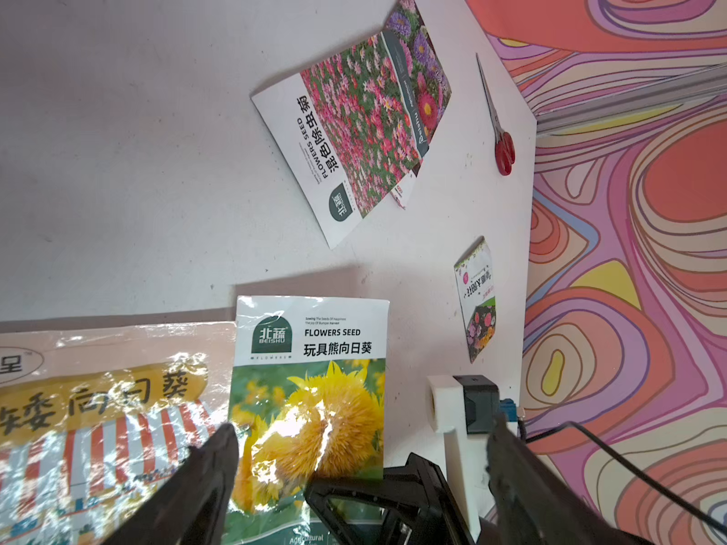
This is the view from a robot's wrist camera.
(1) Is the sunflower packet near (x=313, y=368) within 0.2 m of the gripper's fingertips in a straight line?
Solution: yes
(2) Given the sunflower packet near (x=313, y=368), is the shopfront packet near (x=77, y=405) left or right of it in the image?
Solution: left
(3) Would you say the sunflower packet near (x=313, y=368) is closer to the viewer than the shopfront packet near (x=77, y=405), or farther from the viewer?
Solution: farther
